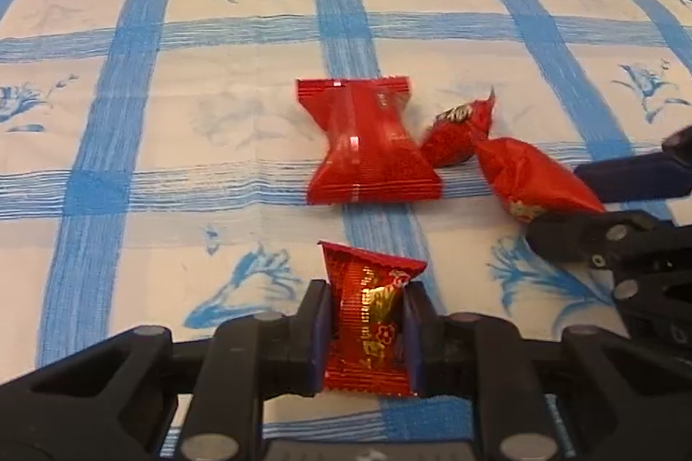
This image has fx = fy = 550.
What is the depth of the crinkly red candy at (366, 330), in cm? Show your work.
Physical size ≈ 4.0 cm
Endpoints: (362, 392), (372, 252)
Apparent size = √((372 - 362)² + (392 - 252)²) = 140 px
Distance = focal length · physical size / apparent size = 550 · 4.0 / 140 = 15.7 cm
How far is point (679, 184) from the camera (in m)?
0.169
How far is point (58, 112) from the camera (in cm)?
23.2
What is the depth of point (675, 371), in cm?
7.5
